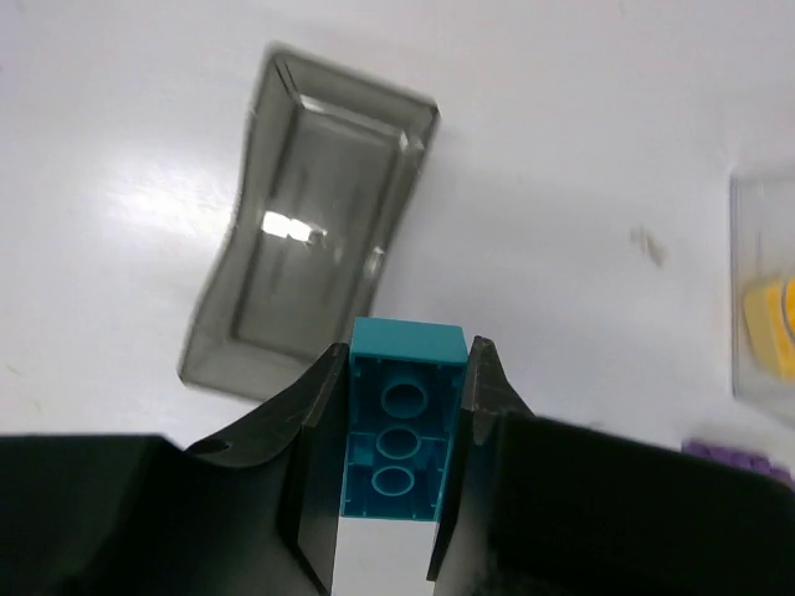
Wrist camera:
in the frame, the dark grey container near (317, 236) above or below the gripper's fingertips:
Above.
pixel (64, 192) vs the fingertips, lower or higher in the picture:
Higher.
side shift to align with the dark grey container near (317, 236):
4.2 cm to the left.
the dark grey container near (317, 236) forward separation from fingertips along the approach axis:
12.8 cm.
